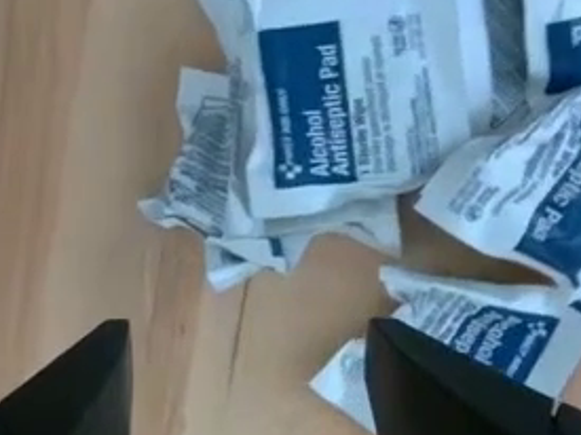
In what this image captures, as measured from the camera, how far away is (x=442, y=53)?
16.3cm

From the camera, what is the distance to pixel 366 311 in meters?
0.178

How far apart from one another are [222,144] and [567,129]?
0.078 m

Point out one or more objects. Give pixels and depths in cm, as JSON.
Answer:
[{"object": "packets", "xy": [415, 74], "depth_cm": 16.3}]

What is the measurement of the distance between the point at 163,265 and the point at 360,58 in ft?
0.245

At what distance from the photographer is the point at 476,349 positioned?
16.8 cm

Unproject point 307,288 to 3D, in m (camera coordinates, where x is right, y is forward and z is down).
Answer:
(0.004, 0.180, 0.018)

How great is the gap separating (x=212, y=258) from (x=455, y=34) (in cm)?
7.9

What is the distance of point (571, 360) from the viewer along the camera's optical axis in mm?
167

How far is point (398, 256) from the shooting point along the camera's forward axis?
0.569ft

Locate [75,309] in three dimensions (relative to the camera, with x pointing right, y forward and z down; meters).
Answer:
(-0.063, 0.194, 0.027)

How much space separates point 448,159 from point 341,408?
7.1cm

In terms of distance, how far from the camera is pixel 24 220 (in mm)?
196

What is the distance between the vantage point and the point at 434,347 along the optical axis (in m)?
0.102

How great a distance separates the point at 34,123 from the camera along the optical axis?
19.4 centimetres
